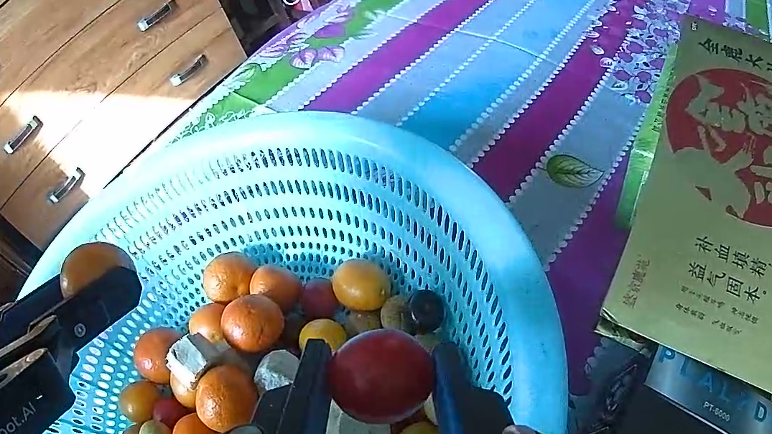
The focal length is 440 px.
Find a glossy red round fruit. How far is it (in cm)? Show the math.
Position in the image: (380, 374)
Endpoints: (346, 411), (416, 340)
Apparent size = √((416 − 346)² + (411 − 340)²) = 100 px
True size ≈ 2.6 cm
Distance = focal length × true size / apparent size = 440 × 2.6 / 100 = 11.4 cm
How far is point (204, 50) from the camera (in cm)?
102.0
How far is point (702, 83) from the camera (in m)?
0.211
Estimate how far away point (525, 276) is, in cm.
18.1
